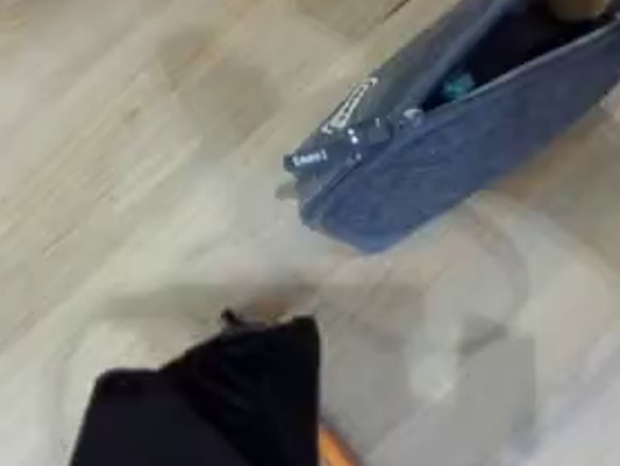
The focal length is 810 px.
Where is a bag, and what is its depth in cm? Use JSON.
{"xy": [395, 170], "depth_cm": 40.6}
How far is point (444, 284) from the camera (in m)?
0.47
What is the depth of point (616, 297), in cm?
48.2
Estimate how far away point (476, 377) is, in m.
0.47
